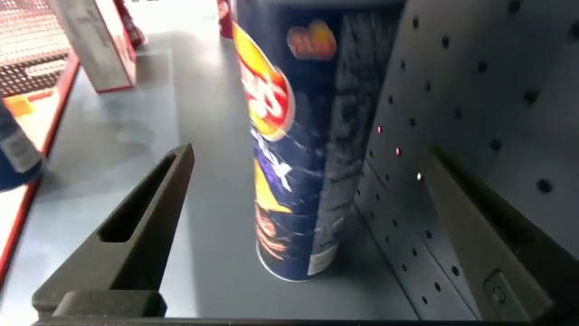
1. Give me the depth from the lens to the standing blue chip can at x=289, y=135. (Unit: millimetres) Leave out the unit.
135
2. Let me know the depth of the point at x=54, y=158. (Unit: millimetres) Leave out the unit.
318
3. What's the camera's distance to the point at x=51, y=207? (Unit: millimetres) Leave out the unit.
276
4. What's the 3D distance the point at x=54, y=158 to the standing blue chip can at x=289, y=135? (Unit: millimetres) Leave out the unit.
312
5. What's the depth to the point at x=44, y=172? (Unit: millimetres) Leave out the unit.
305
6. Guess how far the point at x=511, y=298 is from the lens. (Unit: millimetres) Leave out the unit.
72
